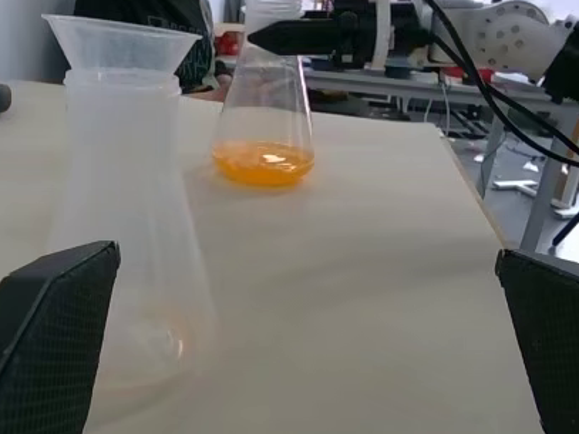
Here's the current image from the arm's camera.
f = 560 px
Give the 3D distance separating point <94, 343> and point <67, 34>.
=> 137 mm
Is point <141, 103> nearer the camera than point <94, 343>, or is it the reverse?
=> Point <94, 343>
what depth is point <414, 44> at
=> 445 mm
